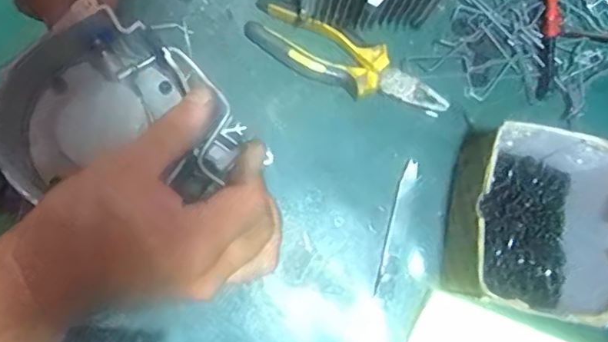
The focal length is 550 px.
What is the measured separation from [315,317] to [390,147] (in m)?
0.172

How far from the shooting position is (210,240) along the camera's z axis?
256 mm

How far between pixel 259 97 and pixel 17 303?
32.5cm

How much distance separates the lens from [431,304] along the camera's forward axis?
0.490m

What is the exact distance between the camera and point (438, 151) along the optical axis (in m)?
0.524

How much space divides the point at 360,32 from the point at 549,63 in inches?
7.32

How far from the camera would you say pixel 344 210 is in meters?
0.511

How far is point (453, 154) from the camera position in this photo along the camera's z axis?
1.721 ft

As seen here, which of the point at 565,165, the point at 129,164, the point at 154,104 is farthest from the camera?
the point at 565,165

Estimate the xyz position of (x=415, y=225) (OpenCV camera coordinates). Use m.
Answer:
(0.103, 0.050, 0.506)

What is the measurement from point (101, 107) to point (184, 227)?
107 millimetres

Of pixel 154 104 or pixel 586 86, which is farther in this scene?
pixel 586 86

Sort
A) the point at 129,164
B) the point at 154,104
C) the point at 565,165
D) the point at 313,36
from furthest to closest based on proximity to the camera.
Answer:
the point at 313,36, the point at 565,165, the point at 154,104, the point at 129,164

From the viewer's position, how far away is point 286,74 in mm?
527

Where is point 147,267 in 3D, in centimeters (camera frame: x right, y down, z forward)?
(-7.1, 4.4, 24.9)

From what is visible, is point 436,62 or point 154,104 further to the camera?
point 436,62

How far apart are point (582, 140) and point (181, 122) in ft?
1.049

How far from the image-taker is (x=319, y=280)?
49.8 cm

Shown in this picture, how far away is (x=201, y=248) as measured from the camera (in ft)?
0.835

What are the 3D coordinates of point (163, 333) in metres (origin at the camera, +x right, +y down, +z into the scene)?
(-0.123, 0.142, 0.478)

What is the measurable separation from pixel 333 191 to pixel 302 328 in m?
0.127

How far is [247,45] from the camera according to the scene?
0.529 m

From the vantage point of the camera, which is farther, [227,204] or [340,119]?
[340,119]
